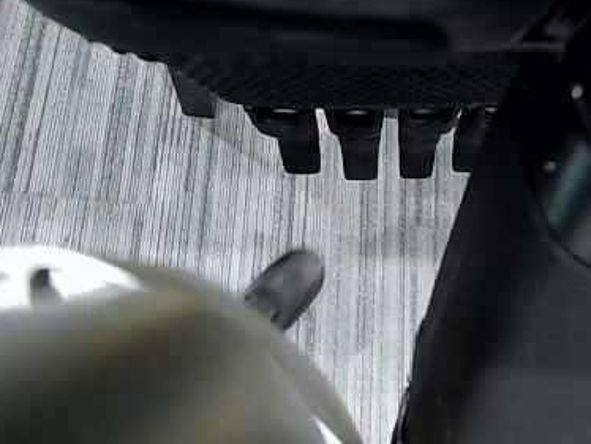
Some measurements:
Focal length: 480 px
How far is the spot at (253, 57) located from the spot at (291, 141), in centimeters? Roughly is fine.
Estimated: 7 cm.
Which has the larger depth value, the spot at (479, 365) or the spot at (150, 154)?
Probably the spot at (150, 154).
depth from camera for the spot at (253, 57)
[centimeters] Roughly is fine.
7 cm.
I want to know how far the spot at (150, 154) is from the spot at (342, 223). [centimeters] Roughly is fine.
Roughly 26 cm in a straight line.
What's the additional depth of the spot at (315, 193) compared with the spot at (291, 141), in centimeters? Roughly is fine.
By about 52 cm.
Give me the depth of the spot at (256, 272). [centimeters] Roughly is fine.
It's roughly 63 cm from the lens.
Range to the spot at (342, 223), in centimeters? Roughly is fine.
I'd estimate 65 cm.
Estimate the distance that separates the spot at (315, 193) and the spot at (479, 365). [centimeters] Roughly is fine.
~60 cm
